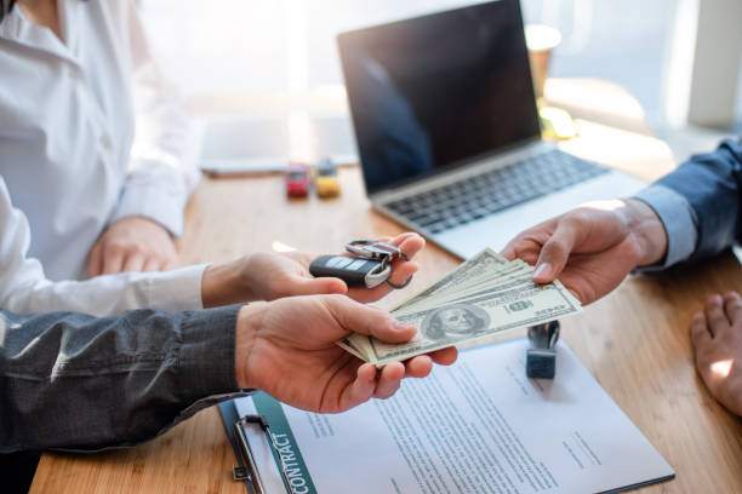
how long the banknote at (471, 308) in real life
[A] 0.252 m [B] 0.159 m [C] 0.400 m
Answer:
B
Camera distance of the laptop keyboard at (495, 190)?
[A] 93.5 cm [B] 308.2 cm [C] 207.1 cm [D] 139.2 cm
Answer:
A
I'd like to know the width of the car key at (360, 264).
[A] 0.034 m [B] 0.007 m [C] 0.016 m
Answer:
A
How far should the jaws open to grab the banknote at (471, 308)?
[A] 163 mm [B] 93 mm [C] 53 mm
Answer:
C
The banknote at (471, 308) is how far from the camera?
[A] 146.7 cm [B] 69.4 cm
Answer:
B
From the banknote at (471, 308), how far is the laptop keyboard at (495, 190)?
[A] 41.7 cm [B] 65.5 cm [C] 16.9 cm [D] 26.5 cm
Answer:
D
